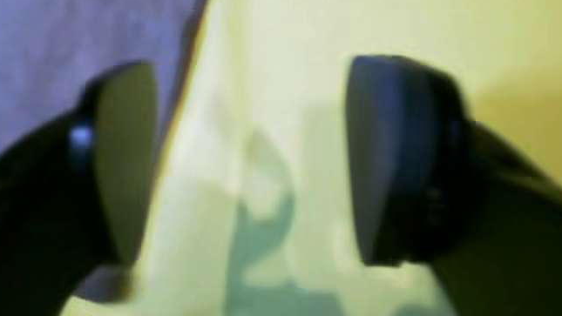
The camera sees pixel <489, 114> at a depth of 5.8 in.
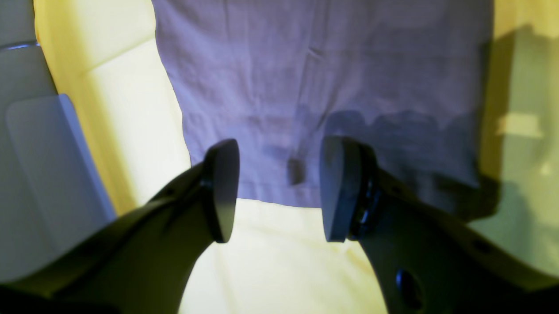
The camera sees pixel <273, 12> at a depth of 7.2 in.
